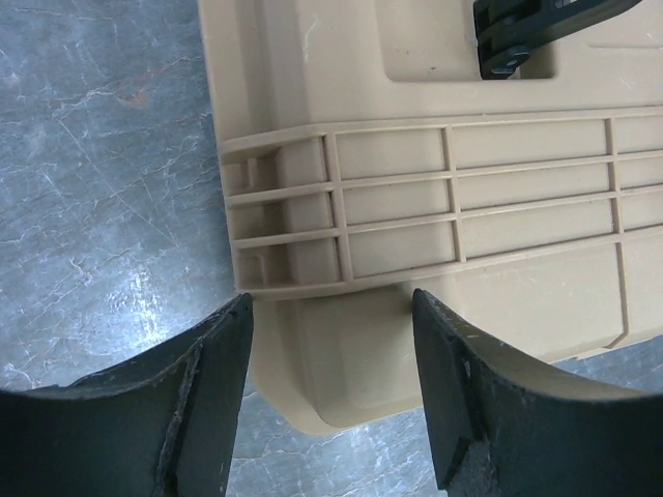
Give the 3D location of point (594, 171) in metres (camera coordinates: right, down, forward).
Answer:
(0.113, -0.035, 0.177)

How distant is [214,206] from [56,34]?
16.9 centimetres

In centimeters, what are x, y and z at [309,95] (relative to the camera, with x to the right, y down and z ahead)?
(-1.0, -5.3, 13.8)

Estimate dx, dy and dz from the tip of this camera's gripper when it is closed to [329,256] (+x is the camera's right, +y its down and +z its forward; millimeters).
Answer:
(-1, -17, -7)

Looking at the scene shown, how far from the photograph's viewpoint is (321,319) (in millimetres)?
146

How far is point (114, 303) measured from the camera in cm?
31.6

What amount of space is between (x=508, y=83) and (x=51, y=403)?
176 mm

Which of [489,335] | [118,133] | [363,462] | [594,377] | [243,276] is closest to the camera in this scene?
[489,335]

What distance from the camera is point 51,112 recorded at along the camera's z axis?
30.0cm

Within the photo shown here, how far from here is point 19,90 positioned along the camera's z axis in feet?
0.963

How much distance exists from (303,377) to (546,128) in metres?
0.142

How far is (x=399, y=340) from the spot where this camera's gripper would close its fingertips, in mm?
29

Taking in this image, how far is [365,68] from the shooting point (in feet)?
0.473

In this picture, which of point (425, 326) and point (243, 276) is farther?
point (243, 276)

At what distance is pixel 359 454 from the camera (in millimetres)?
382

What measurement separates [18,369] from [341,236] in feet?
0.979

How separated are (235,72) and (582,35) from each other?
0.488ft

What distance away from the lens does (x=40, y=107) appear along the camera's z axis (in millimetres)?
298

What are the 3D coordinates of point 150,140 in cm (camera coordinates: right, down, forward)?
(-14.9, -8.7, 32.1)

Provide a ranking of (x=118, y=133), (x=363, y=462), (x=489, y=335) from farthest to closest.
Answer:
(x=363, y=462) > (x=118, y=133) > (x=489, y=335)

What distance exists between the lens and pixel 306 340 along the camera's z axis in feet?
0.483

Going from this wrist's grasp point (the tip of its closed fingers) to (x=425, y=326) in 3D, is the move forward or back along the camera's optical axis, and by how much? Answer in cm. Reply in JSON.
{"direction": "back", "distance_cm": 2.3}

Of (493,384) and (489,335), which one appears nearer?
(493,384)

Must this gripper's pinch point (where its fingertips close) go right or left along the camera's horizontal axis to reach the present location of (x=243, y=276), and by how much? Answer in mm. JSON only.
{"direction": "left", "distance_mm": 34}

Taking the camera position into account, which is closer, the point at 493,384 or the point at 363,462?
the point at 493,384

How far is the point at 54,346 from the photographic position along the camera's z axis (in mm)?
303

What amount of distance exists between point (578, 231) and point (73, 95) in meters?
0.349
